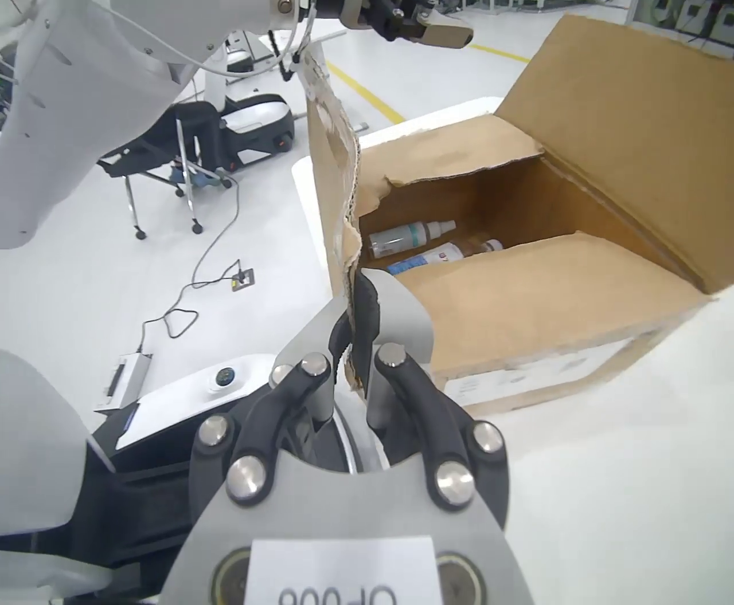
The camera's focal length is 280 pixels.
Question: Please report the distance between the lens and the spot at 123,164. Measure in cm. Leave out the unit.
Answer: 151.1

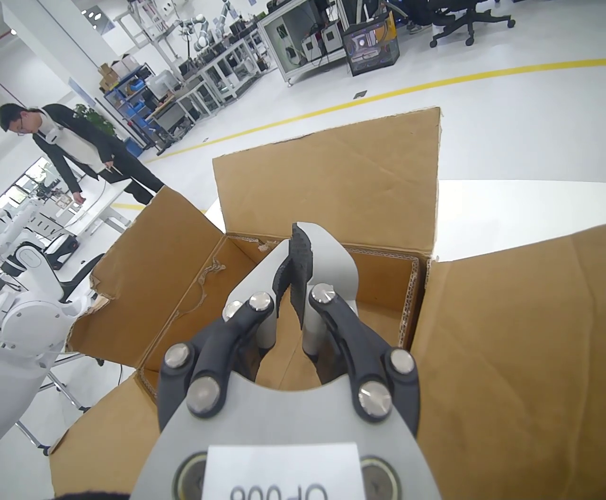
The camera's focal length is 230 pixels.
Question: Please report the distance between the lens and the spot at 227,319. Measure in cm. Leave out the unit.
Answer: 8.1

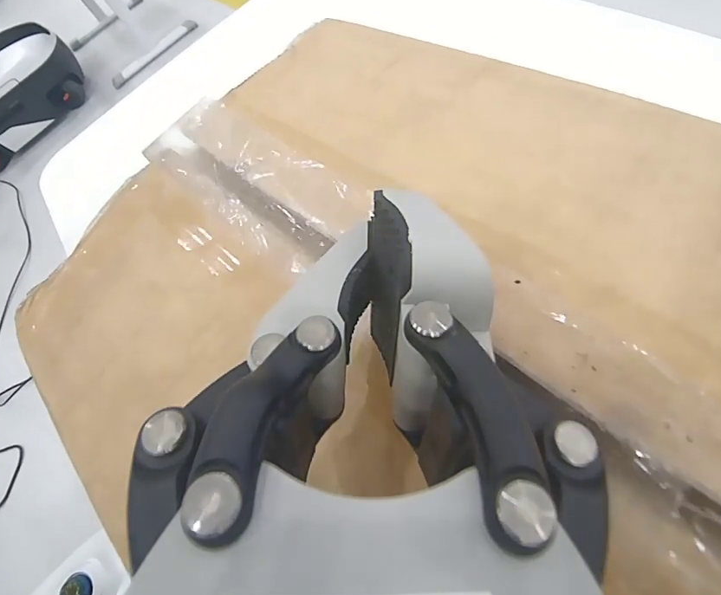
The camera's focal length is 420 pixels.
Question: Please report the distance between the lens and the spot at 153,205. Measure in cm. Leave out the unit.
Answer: 19.5

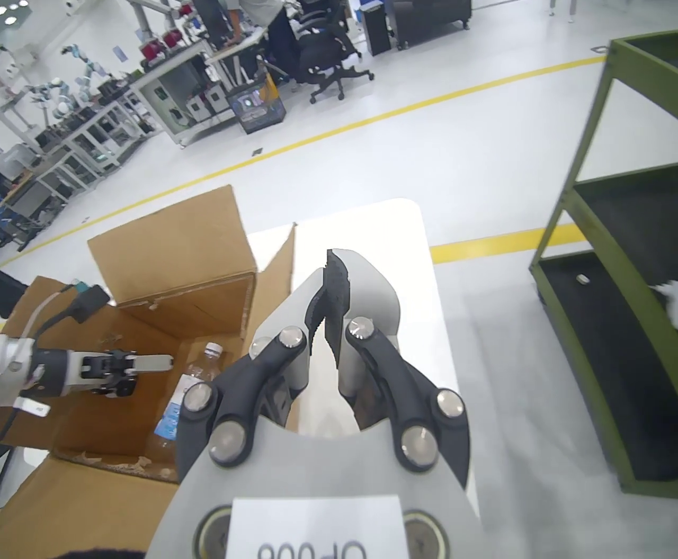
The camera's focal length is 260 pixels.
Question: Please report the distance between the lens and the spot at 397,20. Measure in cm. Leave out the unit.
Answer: 248.3

